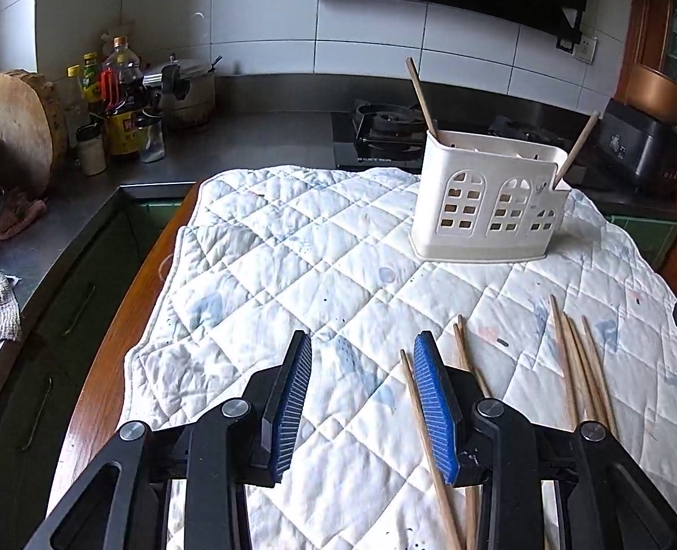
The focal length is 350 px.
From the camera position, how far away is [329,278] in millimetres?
381

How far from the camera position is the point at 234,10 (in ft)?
2.629

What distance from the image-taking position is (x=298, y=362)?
104mm

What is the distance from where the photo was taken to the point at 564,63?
897 mm

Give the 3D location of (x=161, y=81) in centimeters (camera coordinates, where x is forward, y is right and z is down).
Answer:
(64.2, -41.5, -42.9)

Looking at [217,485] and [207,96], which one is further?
[207,96]

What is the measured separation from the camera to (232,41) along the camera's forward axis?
0.867m

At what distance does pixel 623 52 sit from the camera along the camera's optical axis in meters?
0.820

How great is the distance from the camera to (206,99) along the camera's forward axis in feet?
2.748

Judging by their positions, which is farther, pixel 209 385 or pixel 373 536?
pixel 209 385

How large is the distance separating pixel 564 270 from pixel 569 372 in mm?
186

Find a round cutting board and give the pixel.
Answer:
(19, 123)

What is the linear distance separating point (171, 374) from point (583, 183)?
95.3cm

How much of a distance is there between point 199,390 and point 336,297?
0.540 ft

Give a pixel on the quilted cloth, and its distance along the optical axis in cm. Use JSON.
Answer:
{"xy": [302, 248], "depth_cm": 42.2}

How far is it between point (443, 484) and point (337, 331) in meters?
0.170

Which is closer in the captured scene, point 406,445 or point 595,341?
point 406,445

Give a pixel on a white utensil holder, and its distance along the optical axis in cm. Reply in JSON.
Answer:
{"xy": [491, 203], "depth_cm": 36.1}

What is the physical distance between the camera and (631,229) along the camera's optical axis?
717 millimetres

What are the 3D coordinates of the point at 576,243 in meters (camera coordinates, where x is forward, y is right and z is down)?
(0.459, 0.370, -0.044)
